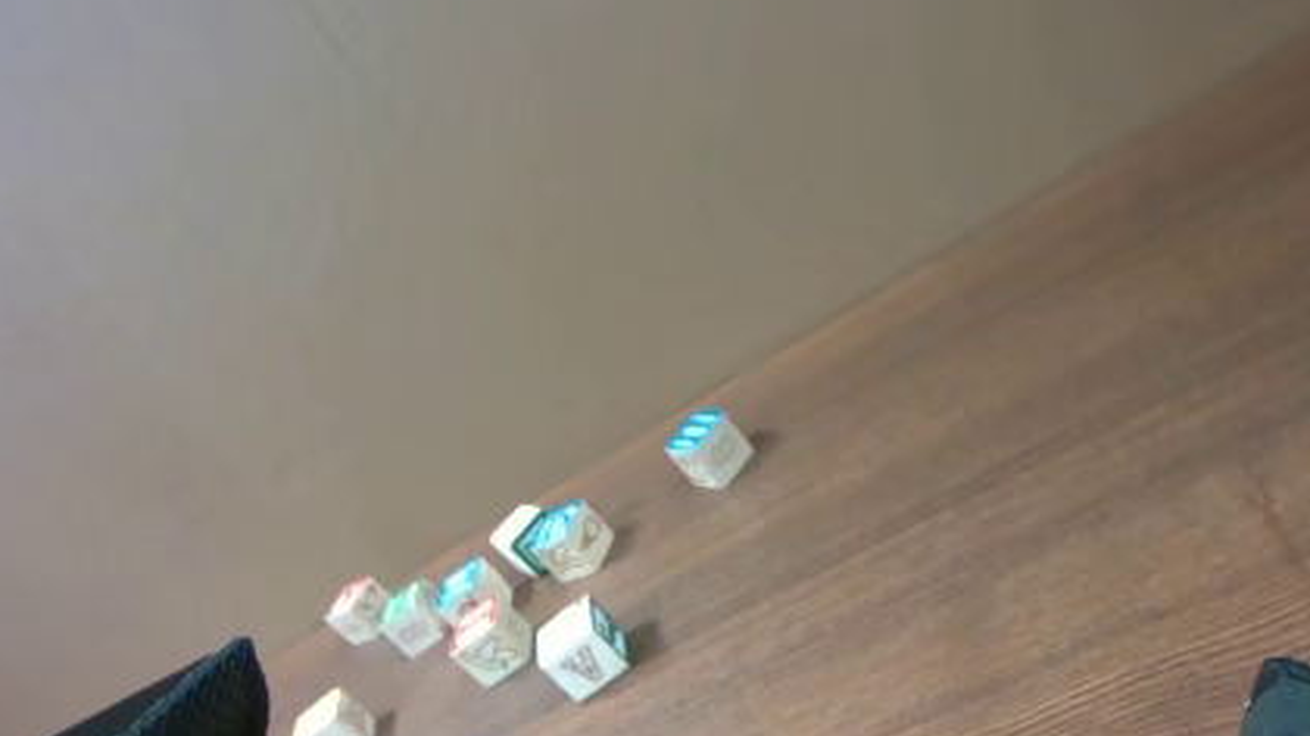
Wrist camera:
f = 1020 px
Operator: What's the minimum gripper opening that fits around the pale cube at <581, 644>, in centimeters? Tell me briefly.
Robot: I'd estimate 4.0 centimetres.
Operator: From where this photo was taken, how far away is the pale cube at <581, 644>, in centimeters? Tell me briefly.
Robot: I'd estimate 45.3 centimetres.
